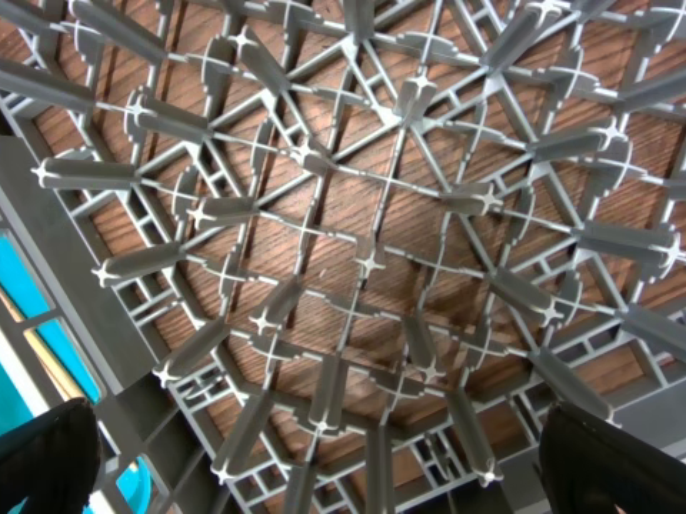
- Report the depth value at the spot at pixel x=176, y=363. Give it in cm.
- 21.3 centimeters
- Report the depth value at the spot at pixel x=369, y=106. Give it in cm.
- 25.9 centimeters
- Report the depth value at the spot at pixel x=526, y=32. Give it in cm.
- 19.4 centimeters
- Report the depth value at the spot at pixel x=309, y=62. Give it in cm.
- 25.8 centimeters
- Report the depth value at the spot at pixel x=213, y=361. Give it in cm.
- 28.6 centimeters
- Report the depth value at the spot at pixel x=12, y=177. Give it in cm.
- 24.8 centimeters
